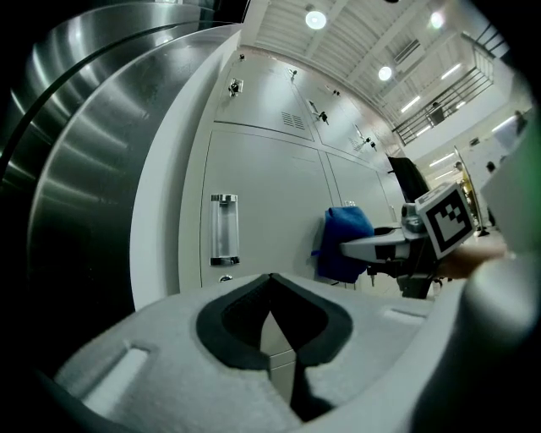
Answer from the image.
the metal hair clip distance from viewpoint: Not in this picture.
cloth in view: Yes.
the spot at (379, 287) camera range: 26.0 cm.
